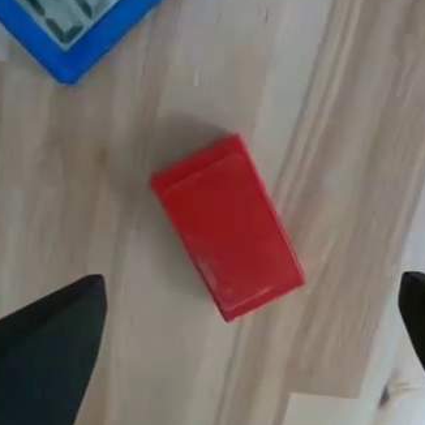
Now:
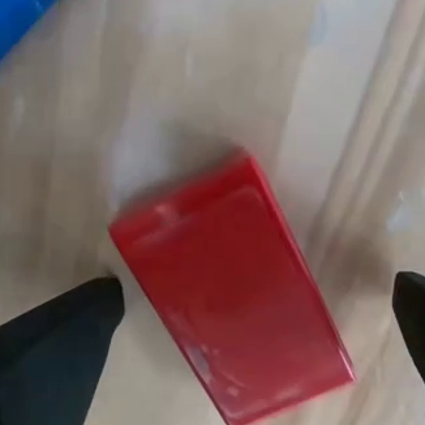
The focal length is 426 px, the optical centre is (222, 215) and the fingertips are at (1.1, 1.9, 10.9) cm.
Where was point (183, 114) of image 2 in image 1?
[192, 109]
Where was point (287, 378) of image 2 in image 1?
[264, 281]
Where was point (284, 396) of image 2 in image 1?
[263, 293]
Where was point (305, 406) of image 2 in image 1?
[277, 304]
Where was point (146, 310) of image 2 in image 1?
[166, 245]
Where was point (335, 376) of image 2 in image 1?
[294, 279]
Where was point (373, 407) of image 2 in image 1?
[321, 311]
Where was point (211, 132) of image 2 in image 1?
[210, 121]
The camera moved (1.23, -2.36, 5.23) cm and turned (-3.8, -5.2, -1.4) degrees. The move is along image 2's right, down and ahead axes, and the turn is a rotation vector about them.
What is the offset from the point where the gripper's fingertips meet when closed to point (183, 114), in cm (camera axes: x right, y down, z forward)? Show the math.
Match in image 1: (192, 109)
Lens distortion: small
Without the rotation = (192, 109) rotated by (3.8, 5.2, 1.4) degrees = (234, 78)
Shift in x = 234 − 183 = 51 px
Pixels from centre = 234 − 222 = 12 px
Depth = (focal length × move right − pixels from centre × move ahead) ÷ shift = (426 × 1.23 − 12 × 5.23) ÷ 51 = (523.98 − 62.76) ÷ 51 = 461.22 ÷ 51 = 9.0 cm
Right of the camera = (x − centre x) × depth ÷ focal length = (183 − 222) × 9.0 ÷ 426 = -0.8 cm
Down from the camera = (y − centre y) × depth ÷ focal length = (114 − 215) × 9.0 ÷ 426 = -2.1 cm
From the fingertips = (right, down, depth) − fingertips = (-0.8, -2.1, 9.0) − (1.1, 1.9, 10.9) = (-1.9, -4.0, -1.9) cm
If I closed now, would that point be between the fingertips? no
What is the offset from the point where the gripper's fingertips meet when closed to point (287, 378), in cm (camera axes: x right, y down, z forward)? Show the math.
Match in image 1: (264, 281)
Lens distortion: small
Without the rotation = (264, 281) rotated by (3.8, 5.2, 1.4) degrees = (302, 254)
Shift in y = 254 − 378 = -124 px
Pixels from centre = 254 − 215 = 39 px
Depth = (focal length × move down − pixels from centre × move ahead) ÷ shift = (426 × (-2.36) − 39 × 5.23) ÷ (-124) = (-1005.36 − 203.97) ÷ (-124) = -1209.33 ÷ (-124) = 9.8 cm
Right of the camera = (x − centre x) × depth ÷ focal length = (287 − 222) × 9.8 ÷ 426 = 1.5 cm
Down from the camera = (y − centre y) × depth ÷ focal length = (378 − 215) × 9.8 ÷ 426 = 3.7 cm
From the fingertips = (right, down, depth) − fingertips = (1.5, 3.7, 9.8) − (1.1, 1.9, 10.9) = (0.4, 1.8, -1.1) cm
If I closed now, would that point be between the fingertips? maybe
